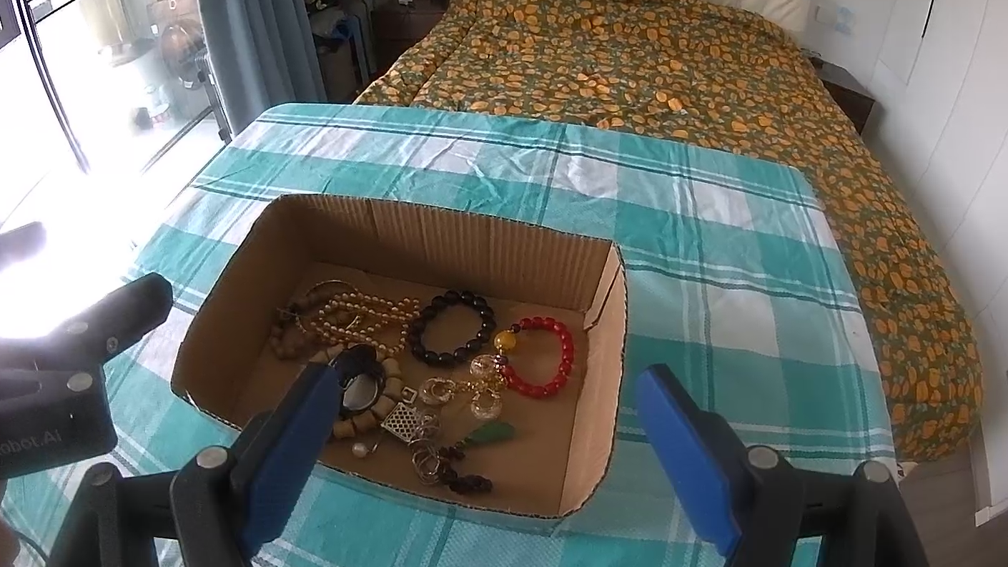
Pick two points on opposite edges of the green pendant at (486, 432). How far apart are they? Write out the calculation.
Physical size ≈ 3.5 cm
Opposite edges: (466, 435), (514, 428)
Size in pixels = √((514 − 466)² + (435 − 428)²) = 49 px
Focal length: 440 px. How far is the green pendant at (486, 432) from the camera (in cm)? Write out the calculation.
Depth = focal length × physical size / size in pixels = 440 × 3.5 / 49 = 31.4 cm
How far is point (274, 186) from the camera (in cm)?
51.7
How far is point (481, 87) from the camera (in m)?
1.30
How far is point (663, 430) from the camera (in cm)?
10.2
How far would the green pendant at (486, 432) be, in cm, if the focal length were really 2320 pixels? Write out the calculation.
Depth = focal length × physical size / size in pixels = 2320 × 3.5 / 49 = 165.7 cm
